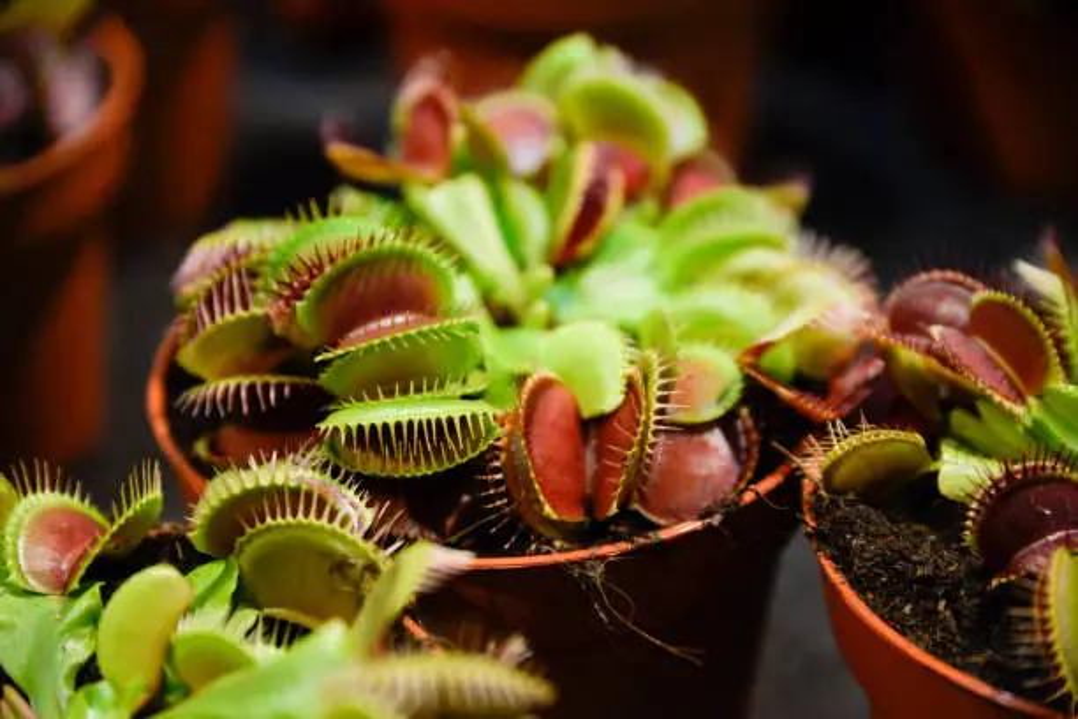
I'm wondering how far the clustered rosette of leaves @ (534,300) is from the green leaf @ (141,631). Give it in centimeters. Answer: I get 9.0 centimeters.
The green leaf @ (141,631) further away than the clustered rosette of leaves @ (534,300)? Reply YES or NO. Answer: NO
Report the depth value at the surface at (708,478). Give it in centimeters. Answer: Close to 24.9 centimeters.
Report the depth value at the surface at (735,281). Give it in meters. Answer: Its depth is about 0.279 meters.
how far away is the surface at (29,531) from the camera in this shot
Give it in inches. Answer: 9.0 inches.
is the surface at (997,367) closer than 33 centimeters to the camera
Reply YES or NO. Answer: YES
